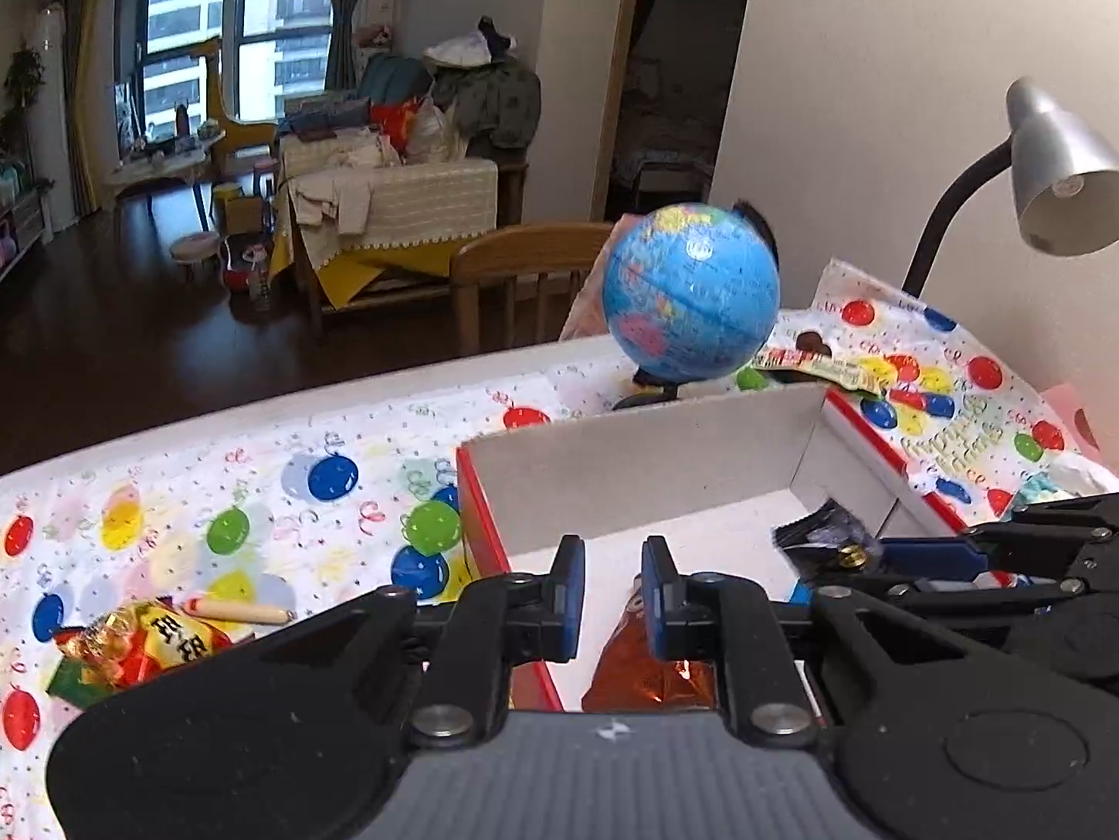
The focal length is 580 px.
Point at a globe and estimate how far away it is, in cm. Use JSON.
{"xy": [688, 291], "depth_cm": 38.2}
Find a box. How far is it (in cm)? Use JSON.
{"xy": [657, 461], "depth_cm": 39.4}
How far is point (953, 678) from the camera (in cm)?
6.0
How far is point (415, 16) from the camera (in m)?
2.883
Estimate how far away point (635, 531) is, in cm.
42.3
